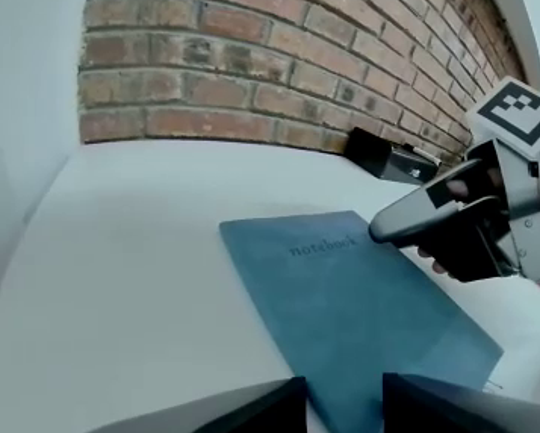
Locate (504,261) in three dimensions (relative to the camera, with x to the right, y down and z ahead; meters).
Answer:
(0.192, 0.029, 0.124)

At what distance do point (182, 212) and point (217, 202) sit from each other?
40mm

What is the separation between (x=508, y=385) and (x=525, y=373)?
4.0 cm

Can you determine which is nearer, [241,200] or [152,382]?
[152,382]

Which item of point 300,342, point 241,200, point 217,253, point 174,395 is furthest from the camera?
point 241,200

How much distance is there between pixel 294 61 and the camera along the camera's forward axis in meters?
0.426

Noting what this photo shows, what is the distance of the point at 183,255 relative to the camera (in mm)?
175

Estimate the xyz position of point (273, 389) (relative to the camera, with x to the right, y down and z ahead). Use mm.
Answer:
(-3, 67, 76)

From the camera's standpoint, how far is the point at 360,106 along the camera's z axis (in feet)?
1.735

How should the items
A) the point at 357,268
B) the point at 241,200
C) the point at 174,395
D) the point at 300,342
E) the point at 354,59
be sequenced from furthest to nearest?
the point at 354,59 > the point at 241,200 > the point at 357,268 > the point at 300,342 > the point at 174,395

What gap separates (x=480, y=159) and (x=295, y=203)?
19.8 cm

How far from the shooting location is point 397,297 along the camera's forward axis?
12.4cm

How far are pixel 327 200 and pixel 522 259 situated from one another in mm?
237

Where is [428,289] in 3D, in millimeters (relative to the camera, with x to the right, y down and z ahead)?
(108, 49, 127)

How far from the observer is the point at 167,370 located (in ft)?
0.329

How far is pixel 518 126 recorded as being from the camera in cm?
10.0

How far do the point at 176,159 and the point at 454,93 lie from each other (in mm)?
862

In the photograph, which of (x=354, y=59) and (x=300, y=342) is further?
(x=354, y=59)

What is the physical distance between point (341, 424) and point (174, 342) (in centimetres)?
9.8

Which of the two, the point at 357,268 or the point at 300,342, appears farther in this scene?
the point at 357,268

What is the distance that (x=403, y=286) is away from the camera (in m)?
0.131

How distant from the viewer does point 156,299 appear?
137mm

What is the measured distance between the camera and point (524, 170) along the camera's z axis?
0.093 meters
